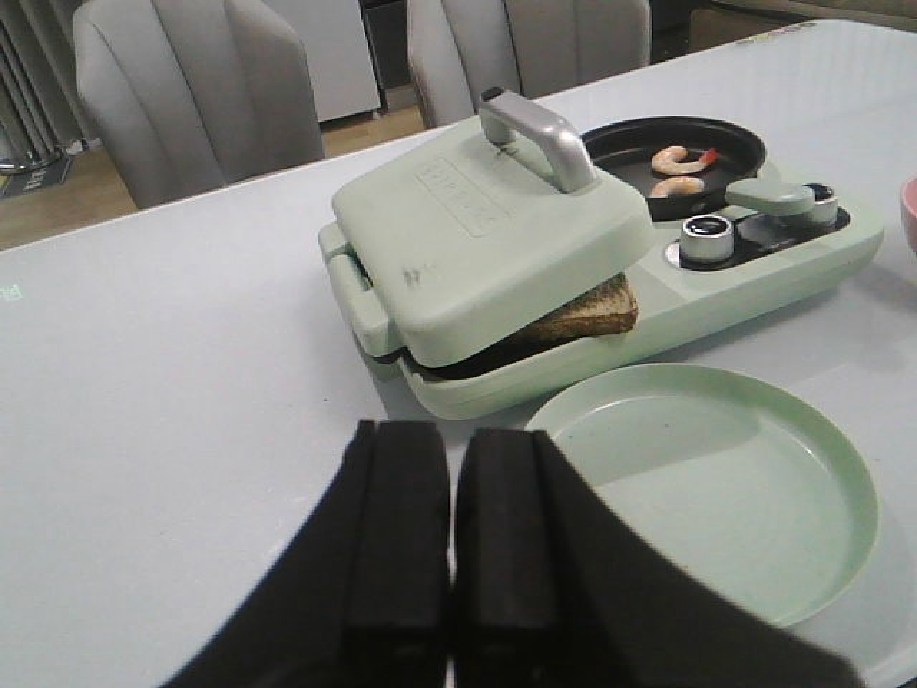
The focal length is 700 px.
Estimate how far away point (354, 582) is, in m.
0.077
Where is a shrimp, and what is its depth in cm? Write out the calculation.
Pixel: (677, 185)
Edge pixels: (651, 189), (702, 182)
Size in pixels = √((702 - 651)² + (189 - 182)²) = 51 px
True size ≈ 3.9 cm
Distance = focal length · true size / size in pixels = 700 · 3.9 / 51 = 53.5 cm
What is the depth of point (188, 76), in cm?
160.6
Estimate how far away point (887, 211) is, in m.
0.597
